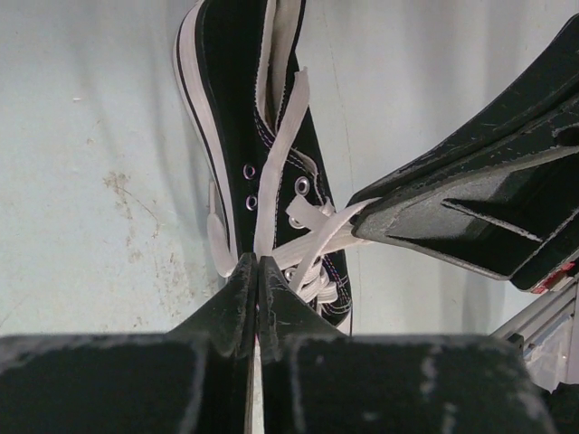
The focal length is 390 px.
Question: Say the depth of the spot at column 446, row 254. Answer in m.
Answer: It's roughly 0.168 m from the lens.

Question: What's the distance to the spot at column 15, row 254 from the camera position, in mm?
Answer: The spot at column 15, row 254 sits about 169 mm away.

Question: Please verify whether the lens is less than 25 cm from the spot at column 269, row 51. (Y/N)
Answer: Y

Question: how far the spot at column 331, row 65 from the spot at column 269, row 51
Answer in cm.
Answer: approx 10.9 cm

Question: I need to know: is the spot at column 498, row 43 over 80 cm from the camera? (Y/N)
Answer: N

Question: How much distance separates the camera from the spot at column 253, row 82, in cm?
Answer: Approximately 18.1 cm.

